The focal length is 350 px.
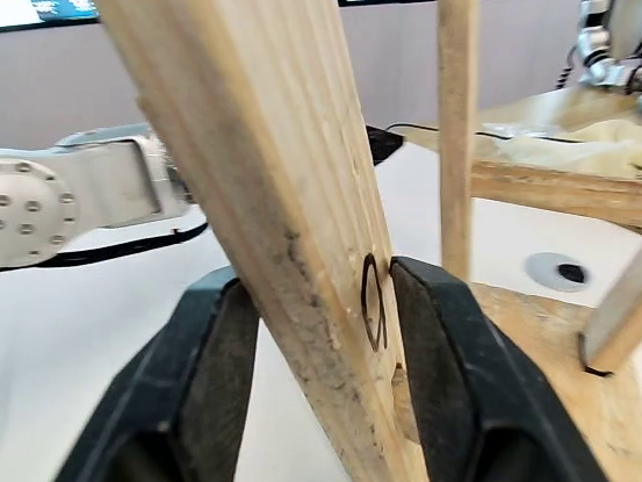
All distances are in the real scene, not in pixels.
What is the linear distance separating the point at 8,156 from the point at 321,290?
0.217 m

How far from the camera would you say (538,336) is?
18.4cm

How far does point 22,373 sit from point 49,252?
0.153m

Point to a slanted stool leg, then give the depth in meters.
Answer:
[281, 222], 0.067 meters

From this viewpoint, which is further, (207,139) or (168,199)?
(168,199)

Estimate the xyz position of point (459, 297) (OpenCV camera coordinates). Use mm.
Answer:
(28, 11, 70)

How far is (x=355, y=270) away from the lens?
94 millimetres

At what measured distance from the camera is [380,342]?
0.110 m

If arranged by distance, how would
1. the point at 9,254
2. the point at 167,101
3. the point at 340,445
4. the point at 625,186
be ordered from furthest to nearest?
the point at 9,254 → the point at 625,186 → the point at 340,445 → the point at 167,101

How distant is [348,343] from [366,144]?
0.259 feet

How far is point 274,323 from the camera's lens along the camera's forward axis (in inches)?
3.17

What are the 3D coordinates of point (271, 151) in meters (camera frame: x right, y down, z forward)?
(-0.009, -0.016, 0.063)

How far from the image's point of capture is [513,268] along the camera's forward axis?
1.185 feet

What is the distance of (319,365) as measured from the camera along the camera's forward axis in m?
0.084

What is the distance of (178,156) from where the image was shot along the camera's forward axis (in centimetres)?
6.4

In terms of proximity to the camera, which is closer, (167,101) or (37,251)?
(167,101)

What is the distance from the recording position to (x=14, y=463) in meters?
0.224

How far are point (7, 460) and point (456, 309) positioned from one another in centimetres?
31.3
